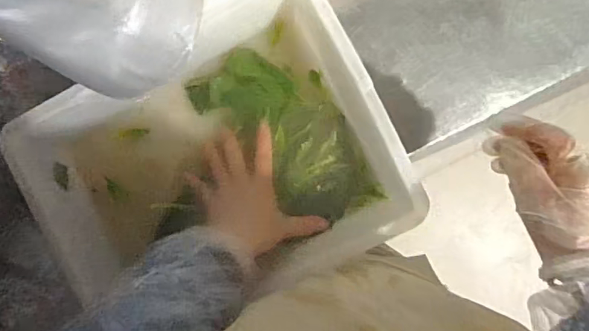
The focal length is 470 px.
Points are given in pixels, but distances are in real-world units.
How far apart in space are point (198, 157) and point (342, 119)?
17.0 cm

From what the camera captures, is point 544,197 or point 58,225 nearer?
point 544,197

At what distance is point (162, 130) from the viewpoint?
545 millimetres

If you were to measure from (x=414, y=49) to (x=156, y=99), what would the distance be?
0.297 metres

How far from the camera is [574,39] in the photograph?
0.555 meters

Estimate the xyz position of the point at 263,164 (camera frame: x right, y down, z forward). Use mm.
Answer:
(-35, -1, 512)

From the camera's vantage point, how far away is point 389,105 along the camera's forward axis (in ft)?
1.820

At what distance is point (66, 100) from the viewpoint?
1.504ft

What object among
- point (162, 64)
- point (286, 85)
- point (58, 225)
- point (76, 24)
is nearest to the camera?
point (76, 24)

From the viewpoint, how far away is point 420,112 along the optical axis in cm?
55.5

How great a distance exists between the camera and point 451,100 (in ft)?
1.820

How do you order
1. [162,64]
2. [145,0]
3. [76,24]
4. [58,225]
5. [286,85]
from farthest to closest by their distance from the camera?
1. [286,85]
2. [58,225]
3. [162,64]
4. [145,0]
5. [76,24]

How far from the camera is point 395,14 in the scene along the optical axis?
1.806 ft

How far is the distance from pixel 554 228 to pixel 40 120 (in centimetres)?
45.5

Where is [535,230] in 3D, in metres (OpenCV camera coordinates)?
(0.179, 0.049, 0.388)

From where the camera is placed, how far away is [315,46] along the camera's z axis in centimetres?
51.1

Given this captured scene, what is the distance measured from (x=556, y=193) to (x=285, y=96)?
0.877 feet

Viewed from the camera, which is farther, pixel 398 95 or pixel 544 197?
pixel 398 95

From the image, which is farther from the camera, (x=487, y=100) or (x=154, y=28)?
(x=487, y=100)

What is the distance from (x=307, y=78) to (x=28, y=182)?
315 millimetres

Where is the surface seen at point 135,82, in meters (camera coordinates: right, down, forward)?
(-0.124, -0.064, 0.355)

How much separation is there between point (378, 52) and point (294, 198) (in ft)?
0.627

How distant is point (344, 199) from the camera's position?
0.527m
